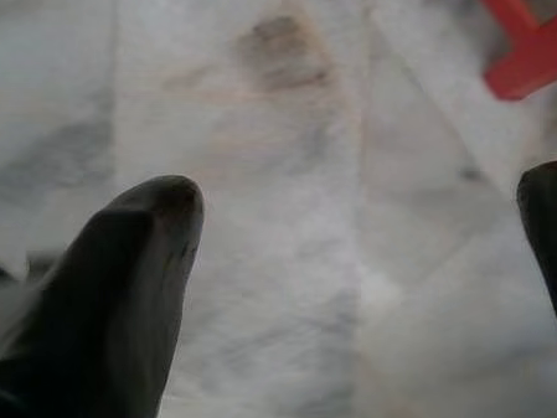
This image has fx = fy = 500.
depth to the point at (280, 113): 65 cm
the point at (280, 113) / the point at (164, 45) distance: 17 cm
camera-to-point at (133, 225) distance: 7 cm
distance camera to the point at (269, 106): 64 cm
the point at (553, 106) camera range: 67 cm
